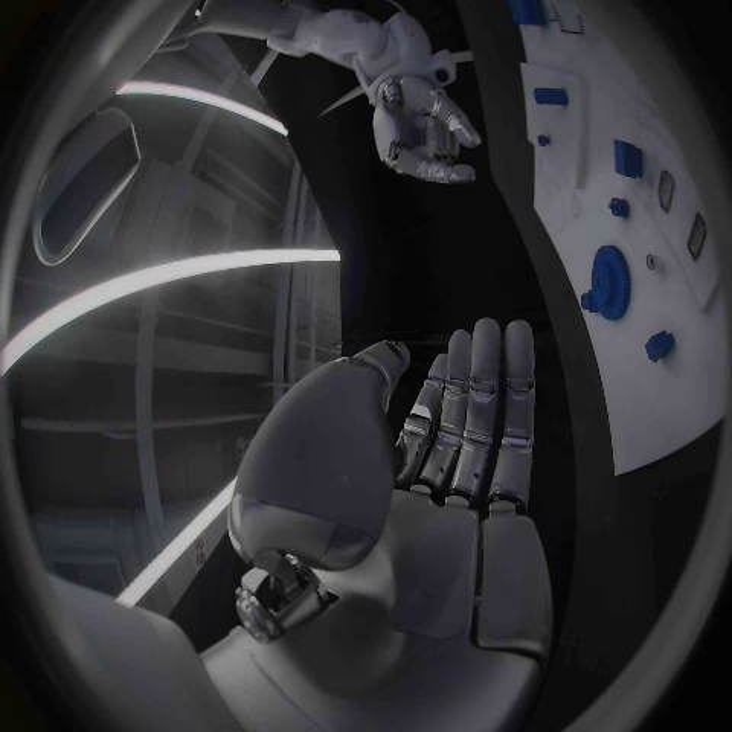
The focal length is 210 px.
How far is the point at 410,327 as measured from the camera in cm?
134.2

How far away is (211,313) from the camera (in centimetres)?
180.8

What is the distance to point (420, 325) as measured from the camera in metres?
1.30

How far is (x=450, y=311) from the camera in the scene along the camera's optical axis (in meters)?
1.20

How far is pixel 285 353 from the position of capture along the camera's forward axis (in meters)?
2.69

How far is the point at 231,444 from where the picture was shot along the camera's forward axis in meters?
2.09

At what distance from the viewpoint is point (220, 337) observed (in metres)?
1.94

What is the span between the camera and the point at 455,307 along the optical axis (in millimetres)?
1181

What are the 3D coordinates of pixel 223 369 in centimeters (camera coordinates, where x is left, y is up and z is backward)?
(161.1, -2.1, -197.2)

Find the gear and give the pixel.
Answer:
(609, 281)

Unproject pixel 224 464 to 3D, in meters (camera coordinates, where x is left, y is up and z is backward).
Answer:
(1.697, -0.909, -2.004)
